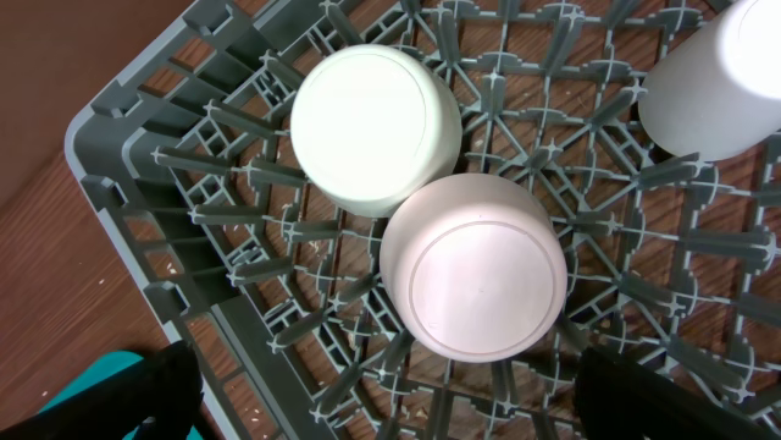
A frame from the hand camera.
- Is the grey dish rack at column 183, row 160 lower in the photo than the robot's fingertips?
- No.
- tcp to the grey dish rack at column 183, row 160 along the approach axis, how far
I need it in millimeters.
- Roughly 213mm.
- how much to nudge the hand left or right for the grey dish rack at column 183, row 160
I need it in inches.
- Should be 6.0in to the left.
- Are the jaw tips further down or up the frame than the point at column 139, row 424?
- In the frame, the jaw tips appear further up.
